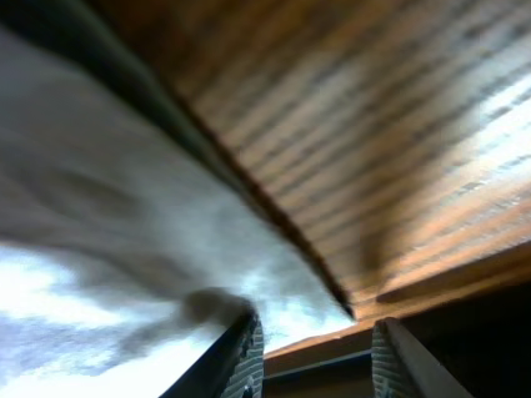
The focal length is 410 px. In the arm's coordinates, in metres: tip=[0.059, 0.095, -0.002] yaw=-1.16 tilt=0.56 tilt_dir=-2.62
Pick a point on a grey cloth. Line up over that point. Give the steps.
Grey cloth: pixel (96, 252)
Where the gripper would land: (313, 314)
Offset right in the image ≈ -0.035 m
Offset up in the image ≈ 0.037 m
Image right, in the arm's axes = (cos(yaw), sin(yaw)) = (cos(-1.16), sin(-1.16)) = (0.399, -0.917)
Image up, in the arm's axes = (-sin(yaw), cos(yaw)) = (0.917, 0.399)
Move = offset right · image right + offset up · image up = -0.035 · (0.399, -0.917) + 0.037 · (0.917, 0.399) = (0.020, 0.047) m
Target = tip + move = (0.059, 0.095) + (0.020, 0.047) = (0.079, 0.142) m
Length of the move = √(0.020² + 0.047²) = 0.051 m
Lined up to begin with (within 0.02 m)? 0.051 ≥ 0.02, so no
